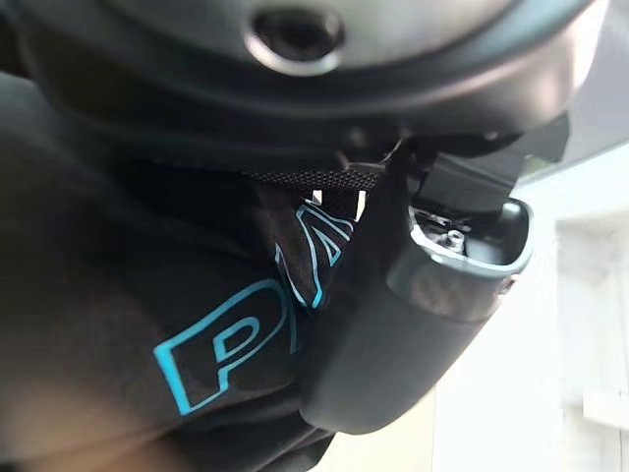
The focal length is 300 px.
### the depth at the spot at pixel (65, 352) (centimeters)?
6.7 cm

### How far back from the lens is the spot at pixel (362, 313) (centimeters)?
6.4 cm

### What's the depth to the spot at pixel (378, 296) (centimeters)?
6.1 cm

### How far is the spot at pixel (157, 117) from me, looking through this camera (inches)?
2.1 in

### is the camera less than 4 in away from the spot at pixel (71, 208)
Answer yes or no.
yes

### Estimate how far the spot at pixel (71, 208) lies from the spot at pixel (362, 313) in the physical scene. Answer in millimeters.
70 mm

